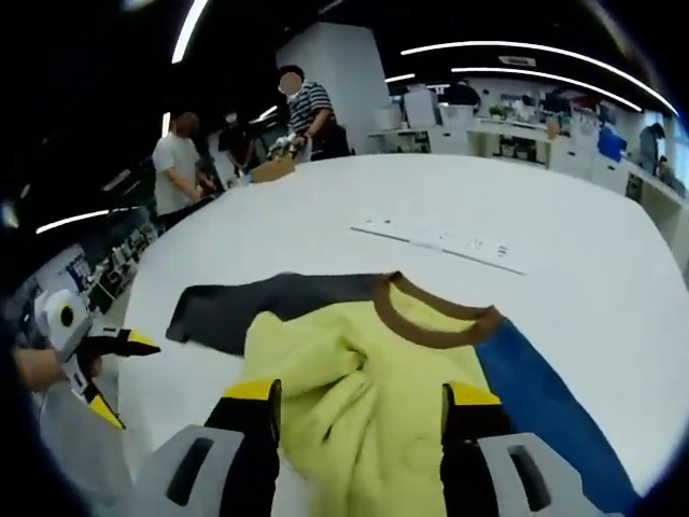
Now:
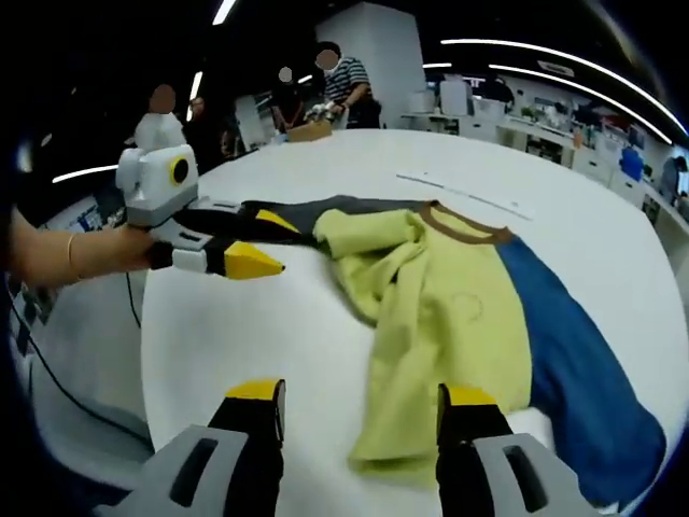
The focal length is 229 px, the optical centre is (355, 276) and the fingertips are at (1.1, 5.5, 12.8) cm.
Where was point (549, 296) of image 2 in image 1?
[546, 412]
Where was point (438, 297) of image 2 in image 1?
[382, 460]
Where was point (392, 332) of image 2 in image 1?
[324, 504]
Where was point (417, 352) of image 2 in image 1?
out of view
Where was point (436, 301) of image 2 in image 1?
[378, 467]
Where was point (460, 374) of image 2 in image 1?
out of view
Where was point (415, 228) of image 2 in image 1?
[356, 354]
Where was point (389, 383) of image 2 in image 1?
out of view
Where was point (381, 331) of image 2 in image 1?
[315, 498]
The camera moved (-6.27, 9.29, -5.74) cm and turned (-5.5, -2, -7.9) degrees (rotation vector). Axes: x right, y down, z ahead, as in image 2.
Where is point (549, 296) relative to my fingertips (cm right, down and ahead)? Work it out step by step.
In image 1: (546, 412)
Lens distortion: too large to triangulate
Estimated depth ≈ 16.7 cm
Right of the camera ≈ 19.3 cm
Down from the camera ≈ 2.0 cm
Offset = (right, down, depth) − fingertips = (19.3, 2.0, 16.7) − (1.1, 5.5, 12.8) = (18.2, -3.5, 3.9) cm
Between the fingers? no
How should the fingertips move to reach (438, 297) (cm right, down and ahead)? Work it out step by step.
In image 1: (382, 460)
Lens distortion: too large to triangulate
Estimated depth ≈ 17.2 cm
Right of the camera ≈ 6.6 cm
Down from the camera ≈ 1.7 cm
Offset = (right, down, depth) − fingertips = (6.6, 1.7, 17.2) − (1.1, 5.5, 12.8) = (5.5, -3.8, 4.4) cm
Between the fingers? no
